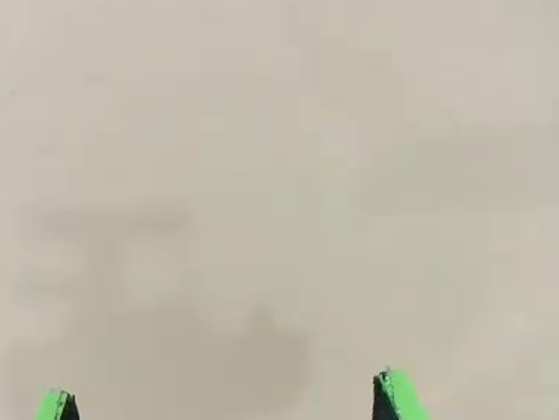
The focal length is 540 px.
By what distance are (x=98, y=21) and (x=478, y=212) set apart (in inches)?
9.23

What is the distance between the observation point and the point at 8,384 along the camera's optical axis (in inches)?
11.06

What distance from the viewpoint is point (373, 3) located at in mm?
284

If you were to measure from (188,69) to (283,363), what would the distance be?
6.57 inches

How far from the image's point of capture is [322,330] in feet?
0.952

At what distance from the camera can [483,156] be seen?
29.1 centimetres

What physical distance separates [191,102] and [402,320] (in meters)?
0.164

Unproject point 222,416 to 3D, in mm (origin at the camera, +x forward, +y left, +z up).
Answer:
(290, 30, -116)

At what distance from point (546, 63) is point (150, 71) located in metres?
0.229

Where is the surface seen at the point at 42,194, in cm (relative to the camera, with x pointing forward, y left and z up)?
(27.7, 12.9, 1.0)

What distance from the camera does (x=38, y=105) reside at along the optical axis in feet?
0.901

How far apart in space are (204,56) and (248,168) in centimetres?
6.4

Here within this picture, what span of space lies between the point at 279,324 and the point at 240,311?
0.073 feet

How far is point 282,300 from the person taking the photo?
28.8 cm

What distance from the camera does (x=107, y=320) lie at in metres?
0.283

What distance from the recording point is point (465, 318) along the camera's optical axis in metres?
0.295

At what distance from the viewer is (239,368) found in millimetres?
289

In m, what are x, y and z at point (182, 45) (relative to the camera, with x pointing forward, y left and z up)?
(0.278, 0.050, 0.088)
